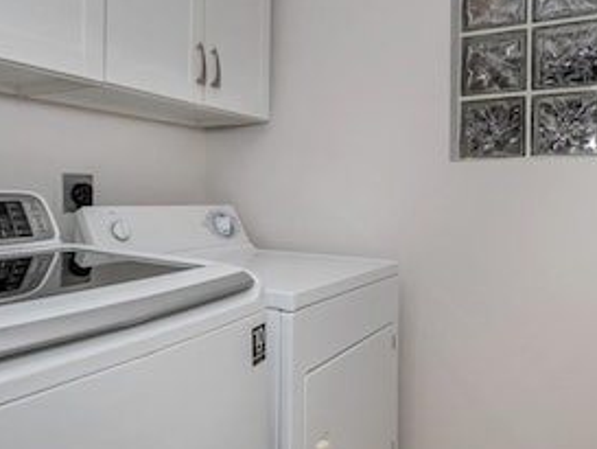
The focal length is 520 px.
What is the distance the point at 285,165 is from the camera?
2.04 meters

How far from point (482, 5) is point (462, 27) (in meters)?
0.09

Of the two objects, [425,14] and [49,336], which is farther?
[425,14]

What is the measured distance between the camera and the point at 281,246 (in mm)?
2052

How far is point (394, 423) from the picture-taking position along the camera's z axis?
1675 mm

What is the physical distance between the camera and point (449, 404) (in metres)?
1.74

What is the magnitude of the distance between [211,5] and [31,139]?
0.70 metres

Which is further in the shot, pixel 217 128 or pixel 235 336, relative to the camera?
pixel 217 128

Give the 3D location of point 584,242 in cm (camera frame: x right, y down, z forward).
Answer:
(86, 5, 153)

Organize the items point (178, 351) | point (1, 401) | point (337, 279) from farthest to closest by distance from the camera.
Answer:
point (337, 279) > point (178, 351) > point (1, 401)

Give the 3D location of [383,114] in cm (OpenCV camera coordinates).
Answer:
(31, -38, 184)

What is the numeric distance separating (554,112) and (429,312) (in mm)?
759

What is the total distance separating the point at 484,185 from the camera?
1681 mm

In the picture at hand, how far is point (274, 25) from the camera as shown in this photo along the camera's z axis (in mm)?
2070

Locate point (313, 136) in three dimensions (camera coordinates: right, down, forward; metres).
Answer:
(0.06, -0.33, 1.98)

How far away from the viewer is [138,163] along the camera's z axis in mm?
1922

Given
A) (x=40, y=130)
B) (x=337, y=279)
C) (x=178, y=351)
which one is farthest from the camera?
(x=40, y=130)

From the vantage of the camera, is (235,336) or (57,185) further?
(57,185)

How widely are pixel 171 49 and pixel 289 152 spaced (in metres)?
0.61

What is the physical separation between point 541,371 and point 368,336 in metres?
0.58

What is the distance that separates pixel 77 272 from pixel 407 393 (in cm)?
125

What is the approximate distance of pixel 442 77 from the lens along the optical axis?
1.74 m

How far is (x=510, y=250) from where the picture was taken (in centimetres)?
164
